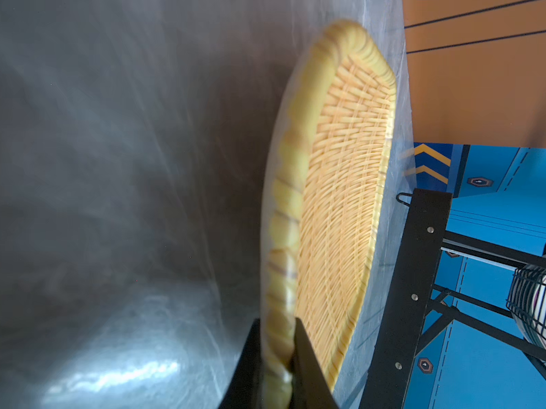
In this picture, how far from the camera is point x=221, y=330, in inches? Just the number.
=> 4.7
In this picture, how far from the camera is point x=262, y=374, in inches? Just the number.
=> 2.6
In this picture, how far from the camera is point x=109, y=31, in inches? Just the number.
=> 2.4
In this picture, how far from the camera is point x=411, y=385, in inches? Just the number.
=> 31.0
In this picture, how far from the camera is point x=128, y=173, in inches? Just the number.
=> 2.8
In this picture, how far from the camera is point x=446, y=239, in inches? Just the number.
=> 12.8
